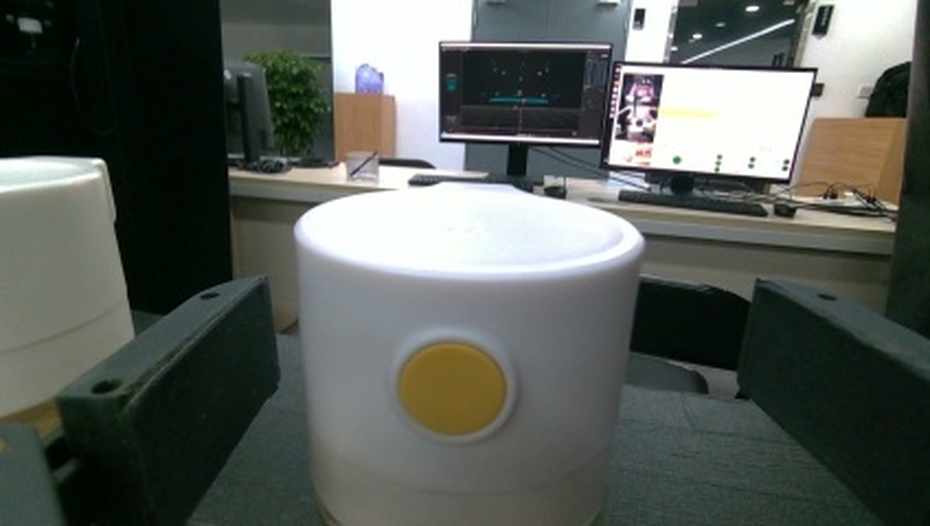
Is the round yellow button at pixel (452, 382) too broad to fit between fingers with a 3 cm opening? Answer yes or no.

No.

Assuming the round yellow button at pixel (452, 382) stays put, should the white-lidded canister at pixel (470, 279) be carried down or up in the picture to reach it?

down

